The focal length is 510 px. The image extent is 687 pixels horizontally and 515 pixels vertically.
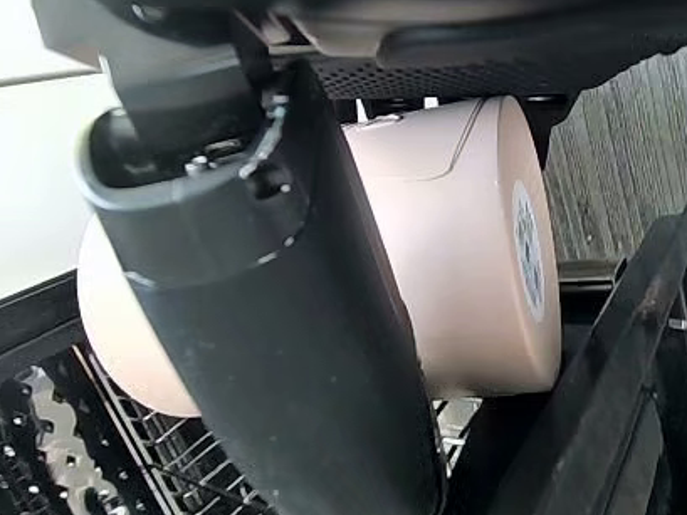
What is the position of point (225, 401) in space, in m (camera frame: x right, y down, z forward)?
(-0.015, 0.019, 0.070)

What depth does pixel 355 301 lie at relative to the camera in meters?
0.065

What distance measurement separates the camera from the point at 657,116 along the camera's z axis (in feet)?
1.619

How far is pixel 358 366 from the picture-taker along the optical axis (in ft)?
0.223

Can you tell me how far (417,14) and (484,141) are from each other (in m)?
0.048

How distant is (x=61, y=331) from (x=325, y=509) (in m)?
0.263

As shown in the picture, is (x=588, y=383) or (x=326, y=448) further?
(x=588, y=383)

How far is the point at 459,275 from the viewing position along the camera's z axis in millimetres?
89

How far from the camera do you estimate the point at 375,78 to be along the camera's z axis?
9.2 centimetres

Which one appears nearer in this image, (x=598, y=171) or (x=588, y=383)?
(x=588, y=383)

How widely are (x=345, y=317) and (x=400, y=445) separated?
2.5 centimetres

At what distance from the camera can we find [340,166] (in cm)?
6.3

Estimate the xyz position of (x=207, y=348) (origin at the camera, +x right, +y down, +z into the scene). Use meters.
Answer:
(-0.016, 0.011, 0.065)

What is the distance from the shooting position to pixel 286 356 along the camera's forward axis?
0.213 feet

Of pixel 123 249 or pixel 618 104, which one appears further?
pixel 618 104

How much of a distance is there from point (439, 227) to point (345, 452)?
1.63 inches

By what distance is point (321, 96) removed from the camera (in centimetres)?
6.2

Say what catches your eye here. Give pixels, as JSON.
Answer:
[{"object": "cup", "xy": [467, 247]}]
